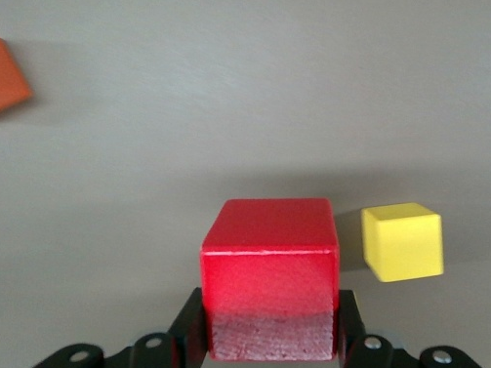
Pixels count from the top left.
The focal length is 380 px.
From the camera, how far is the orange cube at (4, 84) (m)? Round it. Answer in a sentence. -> Seen from the camera, the orange cube at (4, 84) lies at a depth of 0.27 meters.
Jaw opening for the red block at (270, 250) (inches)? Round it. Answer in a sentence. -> The red block at (270, 250) measures 2 inches across.
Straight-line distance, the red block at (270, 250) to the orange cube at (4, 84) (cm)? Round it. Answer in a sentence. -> Taking depth into account, the red block at (270, 250) and the orange cube at (4, 84) are 26 centimeters apart.
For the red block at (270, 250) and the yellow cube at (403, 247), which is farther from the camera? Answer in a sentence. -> Checking the red block at (270, 250) against the yellow cube at (403, 247), the farther from the camera turns out to be the yellow cube.
